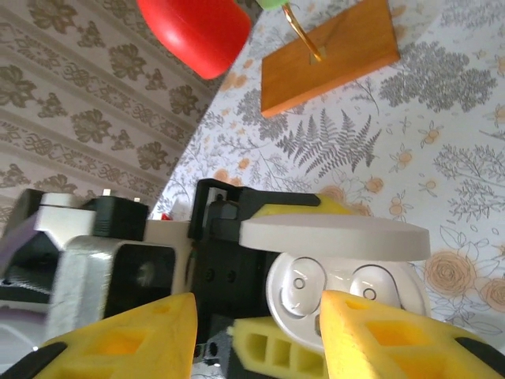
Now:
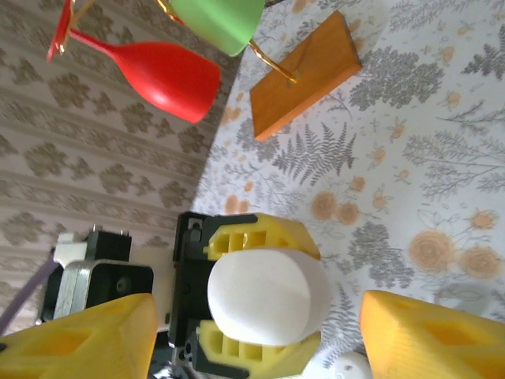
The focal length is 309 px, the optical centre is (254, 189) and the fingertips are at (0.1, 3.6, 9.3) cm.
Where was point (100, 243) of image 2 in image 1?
[115, 215]
